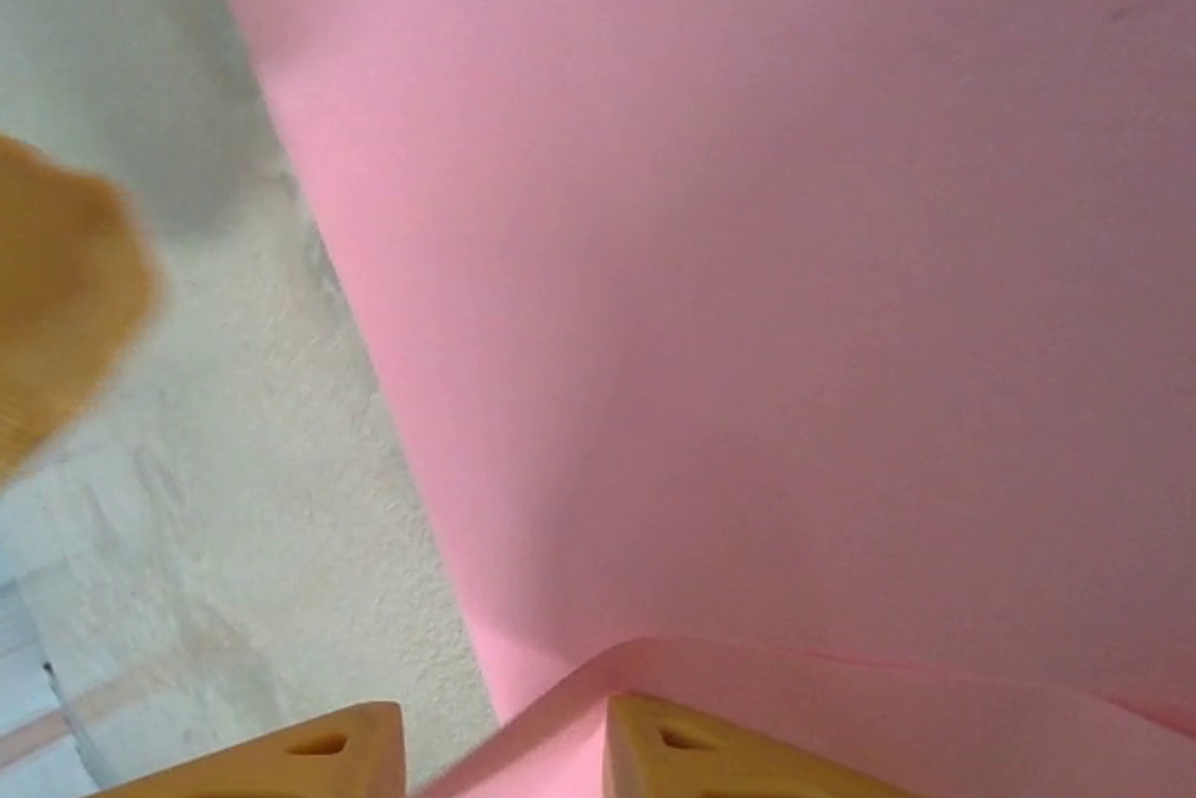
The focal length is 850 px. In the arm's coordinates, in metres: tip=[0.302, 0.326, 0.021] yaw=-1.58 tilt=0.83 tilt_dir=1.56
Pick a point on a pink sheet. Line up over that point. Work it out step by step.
Pink sheet: at (762, 244)
Spot straight below the gripper: (570, 694)
Error right in the picture ≈ 0.017 m
Error up in the picture ≈ 0.056 m
Picture right, in the arm's axes = (cos(yaw), sin(yaw)) = (cos(-1.58), sin(-1.58)) = (-0.009, -1.000)
Picture up, in the arm's axes = (-sin(yaw), cos(yaw)) = (1.000, -0.009)
Move = error right × picture right + error up × picture up = 0.017 × (-0.009, -1.000) + 0.056 × (1.000, -0.009) = (0.056, -0.018) m
New position = tip + move = (0.302, 0.326) + (0.056, -0.018) = (0.358, 0.308) m
Distance to move = √(0.056² + (-0.018)²) = 0.059 m
Already lined up (within 0.02 m)? 0.059 ≥ 0.02, so no
